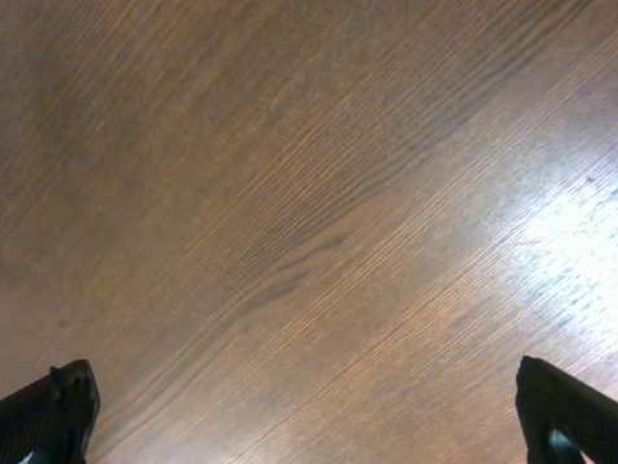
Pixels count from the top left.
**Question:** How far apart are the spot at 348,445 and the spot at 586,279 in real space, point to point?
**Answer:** 21.1 cm

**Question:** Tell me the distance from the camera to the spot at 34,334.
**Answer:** 30.9 cm

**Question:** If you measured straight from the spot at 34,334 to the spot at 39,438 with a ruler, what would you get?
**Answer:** 28.6 cm

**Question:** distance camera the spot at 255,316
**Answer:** 30.1 cm

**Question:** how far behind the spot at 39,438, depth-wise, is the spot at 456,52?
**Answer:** 17.9 cm

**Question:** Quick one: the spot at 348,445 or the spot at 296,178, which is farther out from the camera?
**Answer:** The spot at 348,445

